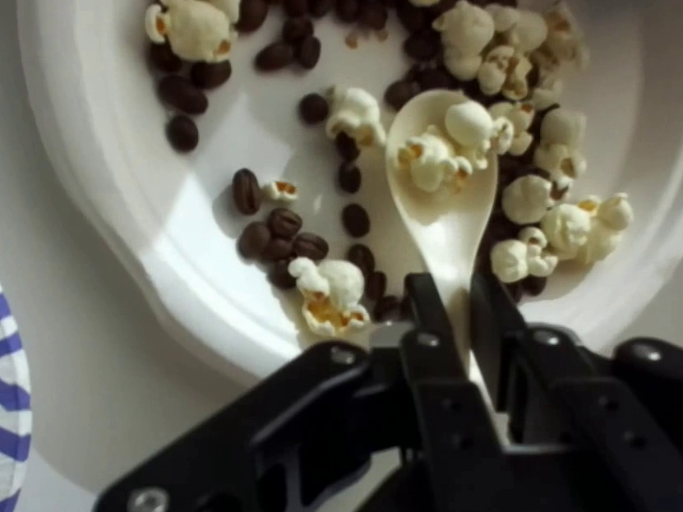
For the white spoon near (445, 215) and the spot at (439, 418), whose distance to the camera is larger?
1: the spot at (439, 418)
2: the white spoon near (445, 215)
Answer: 2: the white spoon near (445, 215)
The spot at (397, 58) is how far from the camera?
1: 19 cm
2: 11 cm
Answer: 1: 19 cm
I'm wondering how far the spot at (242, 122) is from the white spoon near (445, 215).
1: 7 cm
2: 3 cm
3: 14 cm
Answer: 1: 7 cm
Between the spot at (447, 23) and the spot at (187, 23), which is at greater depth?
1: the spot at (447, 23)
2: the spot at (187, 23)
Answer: 1: the spot at (447, 23)
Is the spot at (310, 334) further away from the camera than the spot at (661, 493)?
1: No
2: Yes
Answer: 2: Yes
